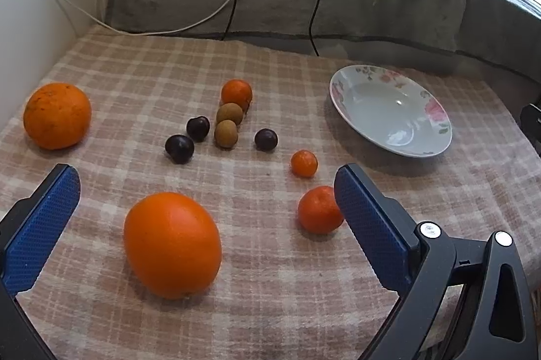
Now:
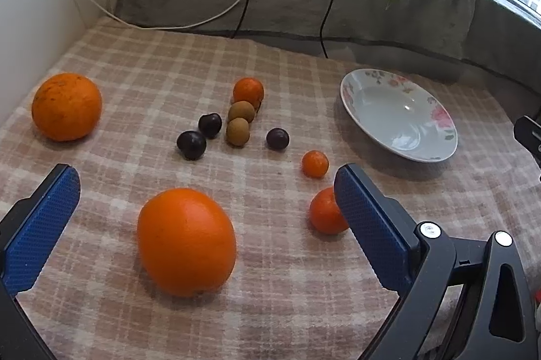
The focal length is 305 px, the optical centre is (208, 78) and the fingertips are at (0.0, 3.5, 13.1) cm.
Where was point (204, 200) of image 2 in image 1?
[189, 203]
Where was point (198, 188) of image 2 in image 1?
[186, 191]
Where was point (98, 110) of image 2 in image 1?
[88, 118]
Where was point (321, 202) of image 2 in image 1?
[310, 201]
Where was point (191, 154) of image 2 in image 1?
[179, 158]
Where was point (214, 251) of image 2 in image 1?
[199, 254]
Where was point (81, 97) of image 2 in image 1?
[70, 106]
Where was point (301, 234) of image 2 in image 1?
[290, 235]
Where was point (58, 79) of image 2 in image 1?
[47, 89]
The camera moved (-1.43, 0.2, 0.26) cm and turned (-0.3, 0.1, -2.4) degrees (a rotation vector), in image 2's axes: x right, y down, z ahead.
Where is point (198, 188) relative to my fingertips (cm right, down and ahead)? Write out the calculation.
In image 1: (186, 191)
Lens distortion: small
Without the rotation = (186, 191) rotated by (0.3, -0.1, 2.4) degrees = (181, 188)
Shift in x = 181 − 198 = -17 px
Pixels from centre = 181 − 208 = -27 px
Depth = (focal length × move right − pixels from centre × move ahead) / shift = (305 × (-1.43) − (-27) × 0.26) / (-17) = (-436.15 − (-7.02)) / (-17) = -429.13 / (-17) = 25.2 cm
Right of the camera ≈ -0.9 cm
Down from the camera ≈ 9.5 cm
From the fingertips = (right, down, depth) − fingertips = (-0.9, 9.5, 25.2) − (0.0, 3.5, 13.1) = (-0.9, 6.0, 12.1) cm
Between the fingers? no
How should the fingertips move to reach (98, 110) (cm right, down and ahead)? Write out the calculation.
In image 1: (88, 118)
Lens distortion: too large to triangulate
Estimated depth ≈ 28.2 cm
Right of the camera ≈ -10.6 cm
Down from the camera ≈ 3.1 cm
From the fingertips = (right, down, depth) − fingertips = (-10.6, 3.1, 28.2) − (0.0, 3.5, 13.1) = (-10.6, -0.4, 15.1) cm
Between the fingers? no
